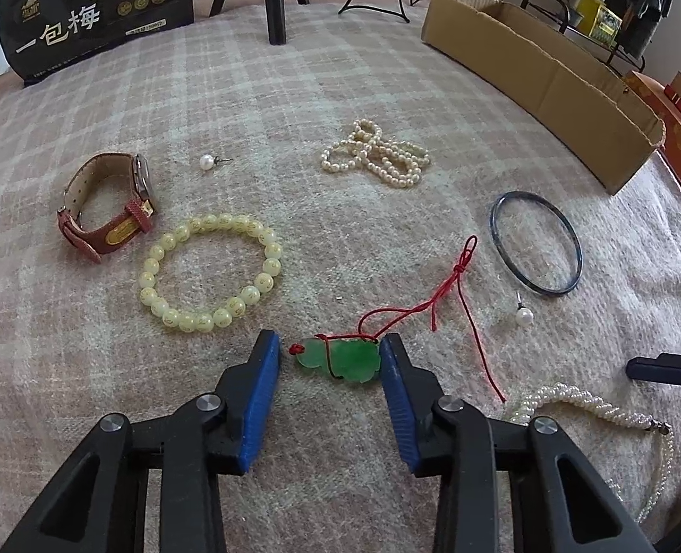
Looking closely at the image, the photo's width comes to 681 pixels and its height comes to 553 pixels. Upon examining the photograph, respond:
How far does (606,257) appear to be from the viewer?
0.555 feet

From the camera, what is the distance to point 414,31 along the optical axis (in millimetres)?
285

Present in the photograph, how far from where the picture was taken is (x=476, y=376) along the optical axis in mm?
127

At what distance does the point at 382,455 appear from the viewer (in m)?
0.109

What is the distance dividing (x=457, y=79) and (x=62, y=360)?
0.338 meters

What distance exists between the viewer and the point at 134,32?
0.223 m

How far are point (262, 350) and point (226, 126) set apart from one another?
0.140m

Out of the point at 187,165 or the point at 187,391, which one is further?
the point at 187,165

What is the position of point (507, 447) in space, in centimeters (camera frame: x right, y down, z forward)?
(4.1, 4.3, 6.5)

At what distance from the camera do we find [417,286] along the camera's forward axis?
0.465 ft

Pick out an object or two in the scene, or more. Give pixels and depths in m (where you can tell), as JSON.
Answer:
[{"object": "red cord", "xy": [437, 295]}, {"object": "yellow bead bracelet", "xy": [212, 274]}, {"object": "open cardboard box", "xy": [538, 72], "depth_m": 0.193}, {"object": "small pearl strand", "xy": [376, 160]}, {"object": "black printed bag", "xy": [98, 3]}, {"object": "dark blue bangle", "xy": [536, 250]}]

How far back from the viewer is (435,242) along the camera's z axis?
0.501 feet

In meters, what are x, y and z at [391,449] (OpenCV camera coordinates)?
(0.020, 0.065, 0.110)

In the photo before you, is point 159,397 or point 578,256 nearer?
point 159,397

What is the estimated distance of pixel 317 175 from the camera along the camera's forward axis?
0.534ft

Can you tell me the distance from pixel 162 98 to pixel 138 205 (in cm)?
11.6

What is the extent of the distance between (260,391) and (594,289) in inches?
7.61
